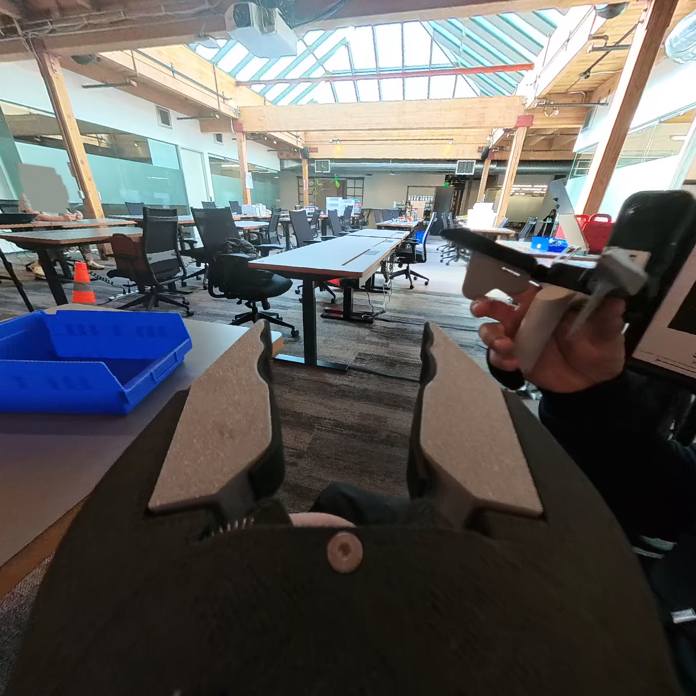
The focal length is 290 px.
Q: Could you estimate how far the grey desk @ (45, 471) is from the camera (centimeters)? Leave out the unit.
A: 36.5
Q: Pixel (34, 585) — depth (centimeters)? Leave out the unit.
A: 88.5
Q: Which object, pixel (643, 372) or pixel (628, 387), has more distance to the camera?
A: pixel (643, 372)
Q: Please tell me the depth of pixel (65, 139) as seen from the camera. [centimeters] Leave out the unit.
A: 454.4
